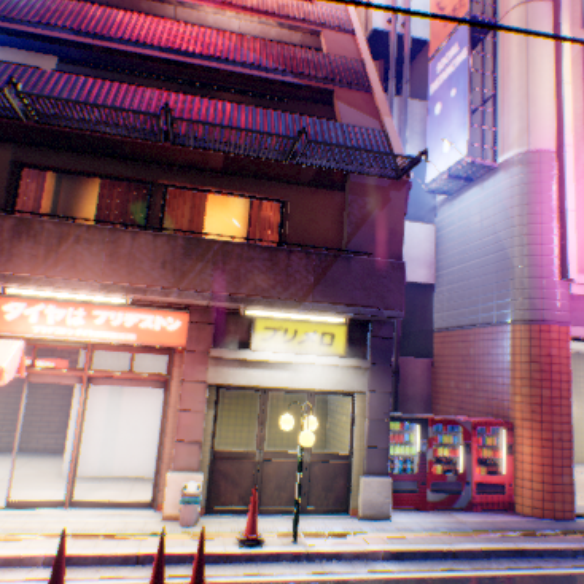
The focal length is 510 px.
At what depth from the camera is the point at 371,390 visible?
1128cm

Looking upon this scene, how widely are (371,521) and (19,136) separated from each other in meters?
10.7

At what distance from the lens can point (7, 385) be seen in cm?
1570

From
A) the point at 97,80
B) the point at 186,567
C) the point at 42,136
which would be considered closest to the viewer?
the point at 186,567

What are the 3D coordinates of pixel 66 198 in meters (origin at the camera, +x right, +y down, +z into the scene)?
(-5.02, -2.13, 11.50)

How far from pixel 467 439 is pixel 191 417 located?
21.3ft

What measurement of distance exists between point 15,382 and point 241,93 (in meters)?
10.9

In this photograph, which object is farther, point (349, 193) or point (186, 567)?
point (349, 193)

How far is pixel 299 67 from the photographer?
44.3 feet

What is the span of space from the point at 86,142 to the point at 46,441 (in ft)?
31.7

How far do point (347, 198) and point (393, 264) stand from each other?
5.76 feet

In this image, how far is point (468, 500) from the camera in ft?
39.3

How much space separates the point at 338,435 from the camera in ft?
42.6

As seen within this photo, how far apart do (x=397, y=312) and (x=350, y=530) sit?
4367 mm

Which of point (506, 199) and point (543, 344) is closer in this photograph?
point (543, 344)

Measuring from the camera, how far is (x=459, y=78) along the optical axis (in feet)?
48.5

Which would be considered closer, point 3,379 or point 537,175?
point 3,379

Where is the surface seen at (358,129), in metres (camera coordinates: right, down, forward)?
(1.63, -3.94, 12.07)

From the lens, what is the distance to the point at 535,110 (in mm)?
13152

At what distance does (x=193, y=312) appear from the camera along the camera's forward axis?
10.7m

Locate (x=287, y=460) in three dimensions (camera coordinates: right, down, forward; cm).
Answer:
(-8, 352, 1092)

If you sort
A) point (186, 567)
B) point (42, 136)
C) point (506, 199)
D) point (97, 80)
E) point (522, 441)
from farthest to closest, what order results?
point (506, 199), point (522, 441), point (97, 80), point (42, 136), point (186, 567)

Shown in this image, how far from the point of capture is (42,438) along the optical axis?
51.6ft
